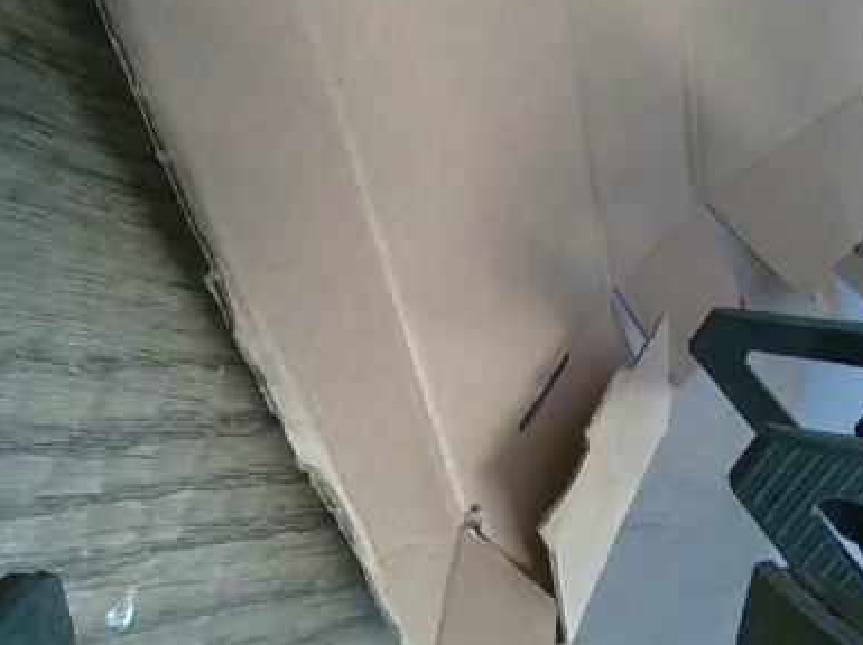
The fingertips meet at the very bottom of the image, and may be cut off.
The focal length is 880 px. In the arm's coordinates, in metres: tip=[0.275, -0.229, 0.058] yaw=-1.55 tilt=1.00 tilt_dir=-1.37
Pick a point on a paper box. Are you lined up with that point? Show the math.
Paper box: at (469, 23)
Going straight down, the gripper lands at: (103, 499)
Error right in the picture ≈ 0.096 m
Error up in the picture ≈ 0.065 m
Picture right, in the arm's axes = (cos(yaw), sin(yaw)) = (cos(-1.55), sin(-1.55)) = (0.021, -1.000)
Picture up, in the arm's axes = (-sin(yaw), cos(yaw)) = (1.000, 0.021)
Move = error right · picture right + error up · picture up = 0.096 · (0.021, -1.000) + 0.065 · (1.000, 0.021) = (0.067, -0.095) m
Goal = tip + move = (0.275, -0.229) + (0.067, -0.095) = (0.342, -0.324) m
Distance to move = √(0.067² + (-0.095)²) = 0.116 m
Lined up (within 0.02 m)? 0.116 ≥ 0.02, so no
